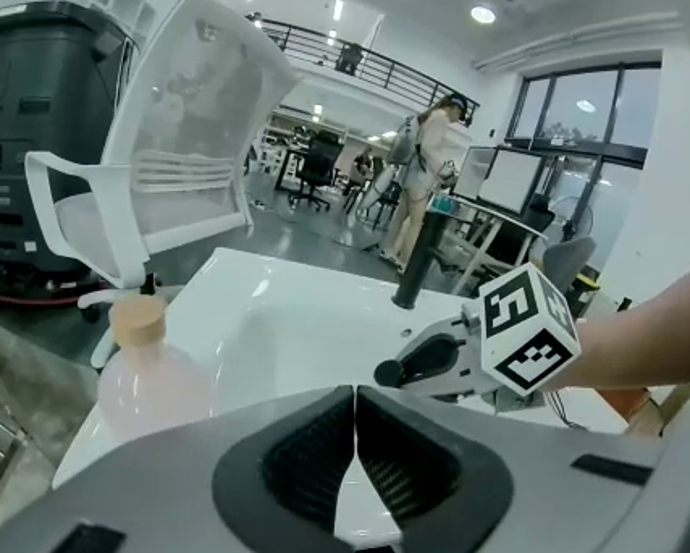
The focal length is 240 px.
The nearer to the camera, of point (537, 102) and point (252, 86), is point (252, 86).
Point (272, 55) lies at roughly 418 mm from the camera.
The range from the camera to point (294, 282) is 406 mm.
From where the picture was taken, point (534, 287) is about 168 mm away.
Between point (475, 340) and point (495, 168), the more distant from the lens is point (495, 168).
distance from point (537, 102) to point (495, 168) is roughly 4711 mm
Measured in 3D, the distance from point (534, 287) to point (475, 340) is 86 mm.
